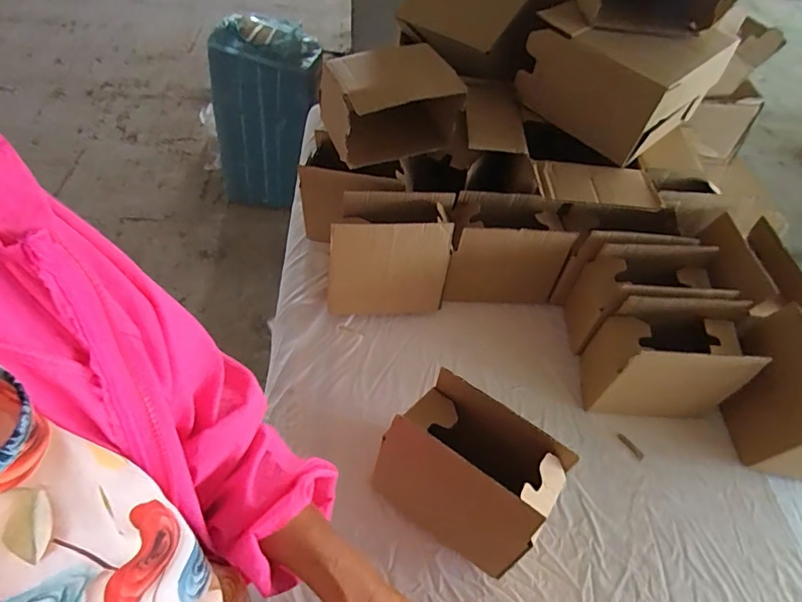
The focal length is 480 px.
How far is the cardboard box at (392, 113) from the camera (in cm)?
74.7
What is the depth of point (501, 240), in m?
0.703
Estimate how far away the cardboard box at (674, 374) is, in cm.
67.5
